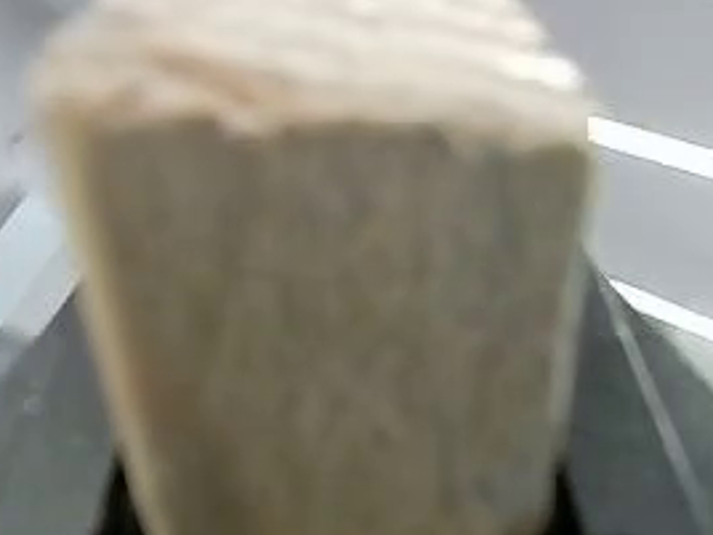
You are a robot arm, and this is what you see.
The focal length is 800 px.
camera-to-spot at pixel (395, 174) distance = 0.057 metres
estimated depth of the spot at pixel (137, 299) = 0.059 metres
camera depth of the spot at pixel (275, 326) = 0.059 metres
3D dist the spot at pixel (434, 166) to the spot at pixel (275, 326) = 0.016 metres
camera depth of the spot at pixel (83, 41) = 0.058 metres
the spot at pixel (137, 299)–the spot at pixel (83, 41) distance = 0.020 metres
the spot at pixel (434, 166) observed depth = 0.057 metres
